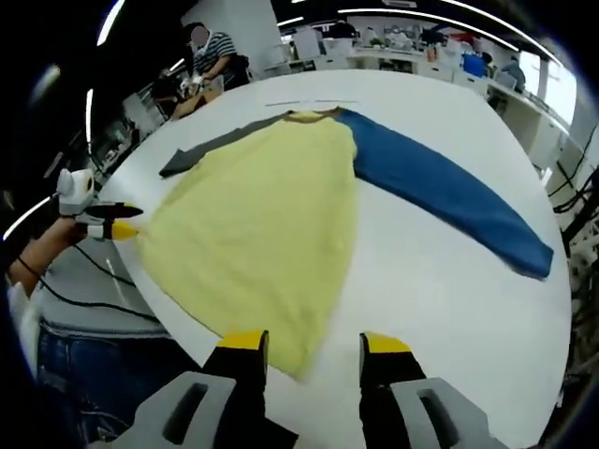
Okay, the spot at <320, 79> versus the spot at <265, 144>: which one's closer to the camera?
The spot at <265, 144>.
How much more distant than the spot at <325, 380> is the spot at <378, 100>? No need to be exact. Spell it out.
Twenty-six centimetres.
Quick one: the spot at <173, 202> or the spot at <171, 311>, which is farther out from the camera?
The spot at <173, 202>.
